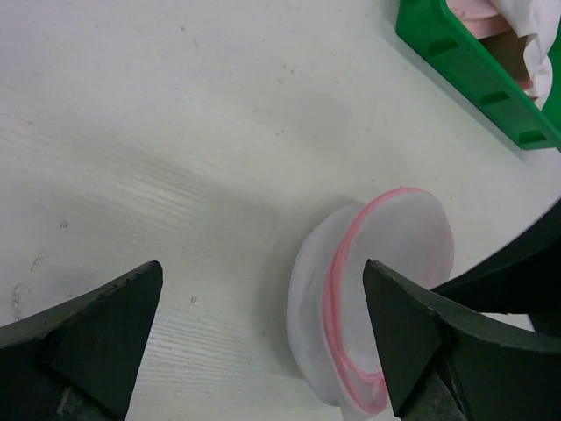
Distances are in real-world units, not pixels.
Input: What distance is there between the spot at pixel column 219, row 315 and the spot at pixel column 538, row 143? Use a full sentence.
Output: The spot at pixel column 219, row 315 and the spot at pixel column 538, row 143 sit about 53 cm from each other.
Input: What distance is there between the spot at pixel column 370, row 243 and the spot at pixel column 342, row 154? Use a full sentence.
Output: The spot at pixel column 370, row 243 and the spot at pixel column 342, row 154 sit about 10 cm from each other.
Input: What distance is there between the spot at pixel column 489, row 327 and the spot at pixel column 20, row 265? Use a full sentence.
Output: The spot at pixel column 489, row 327 and the spot at pixel column 20, row 265 sit about 21 cm from each other.
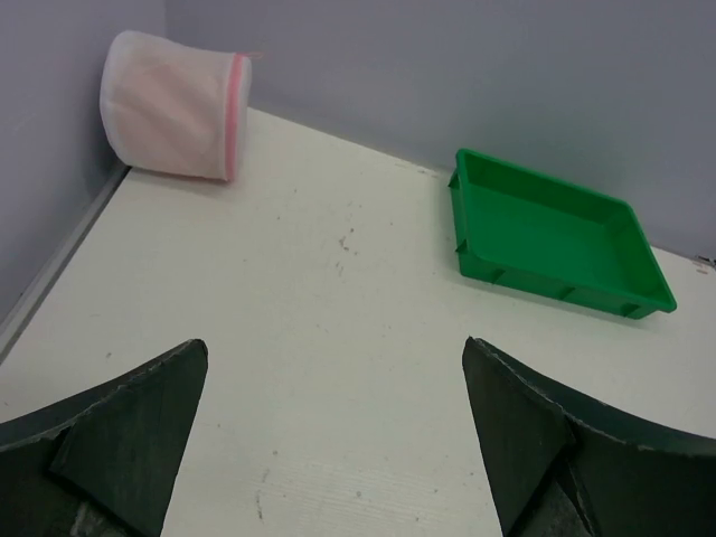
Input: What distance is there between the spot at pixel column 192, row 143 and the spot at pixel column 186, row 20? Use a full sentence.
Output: The spot at pixel column 192, row 143 and the spot at pixel column 186, row 20 sit about 28 cm from each other.
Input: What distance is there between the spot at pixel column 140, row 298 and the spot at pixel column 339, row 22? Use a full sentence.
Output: The spot at pixel column 140, row 298 and the spot at pixel column 339, row 22 sit about 48 cm from each other.
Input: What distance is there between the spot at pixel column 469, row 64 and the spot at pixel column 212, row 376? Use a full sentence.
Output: The spot at pixel column 469, row 64 and the spot at pixel column 212, row 376 sit about 58 cm from each other.
